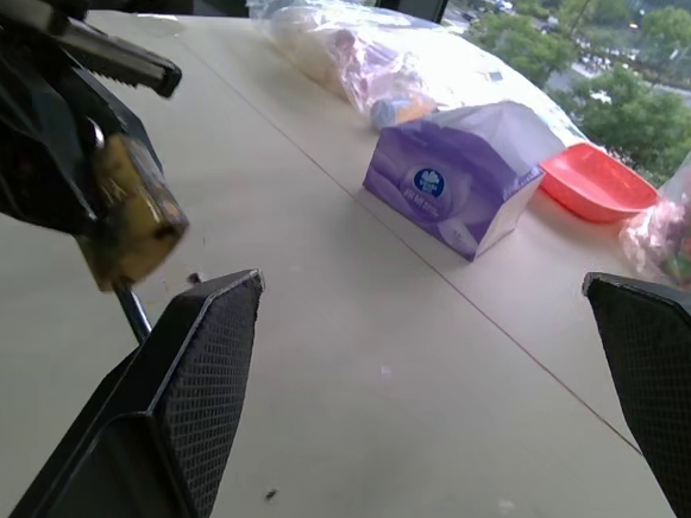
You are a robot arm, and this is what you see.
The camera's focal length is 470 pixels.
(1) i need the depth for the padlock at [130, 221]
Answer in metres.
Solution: 0.105 metres
